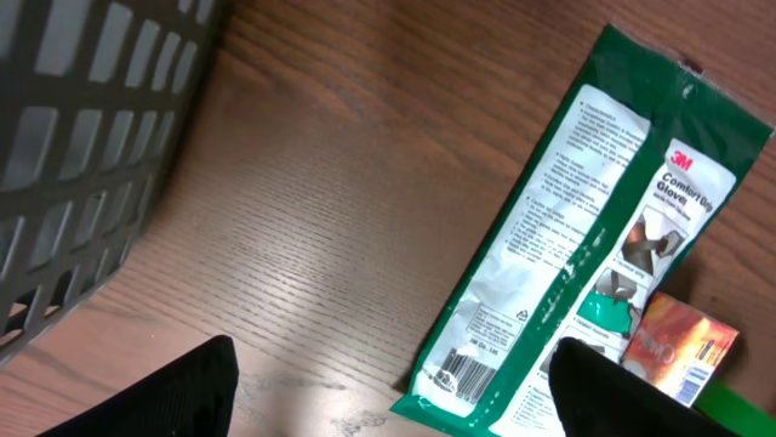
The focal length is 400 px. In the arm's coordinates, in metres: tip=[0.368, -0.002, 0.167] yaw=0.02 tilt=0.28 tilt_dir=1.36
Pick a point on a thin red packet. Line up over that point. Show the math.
Thin red packet: pixel (680, 345)
Spot straight below the gripper: (372, 222)
Gap right in the picture ≈ 0.191 m
Gap up in the picture ≈ -0.070 m
Picture right, in the arm's axes = (cos(yaw), sin(yaw)) = (cos(0.02), sin(0.02)) = (1.000, 0.020)
Picture up, in the arm's axes = (-sin(yaw), cos(yaw)) = (-0.020, 1.000)
Move = gap right × picture right + gap up × picture up = 0.191 × (1.000, 0.020) + (-0.070) × (-0.020, 1.000) = (0.192, -0.066) m
Target = tip + move = (0.368, -0.002) + (0.192, -0.066) = (0.560, -0.068) m
Length of the move = √(0.192² + (-0.066)²) = 0.203 m
Lined up before the move (within 0.02 m)? 0.203 ≥ 0.02, so no
